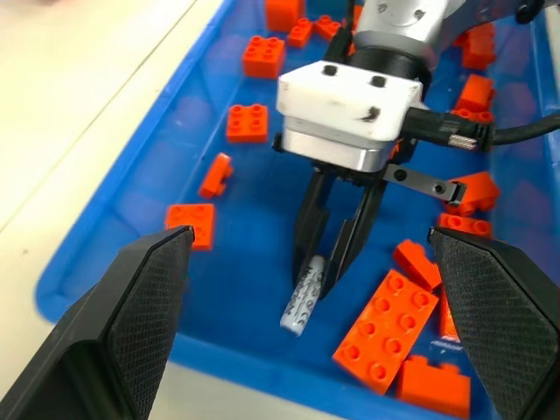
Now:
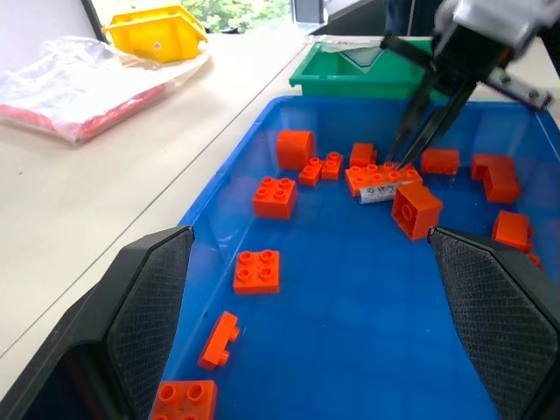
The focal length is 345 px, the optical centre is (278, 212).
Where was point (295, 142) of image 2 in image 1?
[284, 3]
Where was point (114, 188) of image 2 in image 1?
[101, 48]
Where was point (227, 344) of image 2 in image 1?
[222, 179]
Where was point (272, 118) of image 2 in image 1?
out of view
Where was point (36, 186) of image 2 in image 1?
[16, 45]
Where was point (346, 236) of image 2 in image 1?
hidden
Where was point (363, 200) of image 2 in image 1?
hidden
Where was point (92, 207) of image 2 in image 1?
[82, 67]
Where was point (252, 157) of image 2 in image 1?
[241, 13]
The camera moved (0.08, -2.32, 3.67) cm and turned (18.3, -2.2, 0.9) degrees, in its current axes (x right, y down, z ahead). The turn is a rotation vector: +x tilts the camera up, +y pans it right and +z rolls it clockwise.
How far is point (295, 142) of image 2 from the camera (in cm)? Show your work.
Match in image 1: (284, 3)
Lens distortion: small
Without the rotation = (284, 3) rotated by (-18.3, 2.2, -0.9) degrees = (294, 133)
Disparity in y = 133 - 142 = -9 px, too small to triangulate
Depth ~ 33.1 cm
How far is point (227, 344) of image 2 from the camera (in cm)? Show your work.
Match in image 1: (222, 179)
Lens distortion: small
Without the rotation = (222, 179) rotated by (-18.3, 2.2, -0.9) degrees = (235, 291)
Disparity in y = 291 - 344 = -53 px
Pixels from centre = 291 - 212 = 79 px
Depth = (focal length * move down - pixels from centre * move ahead) / disparity = (345 * (-2.32) - 79 * 3.67) / (-53) = (-800.4 - 289.93) / (-53) = -1090.33 / (-53) = 20.6 cm
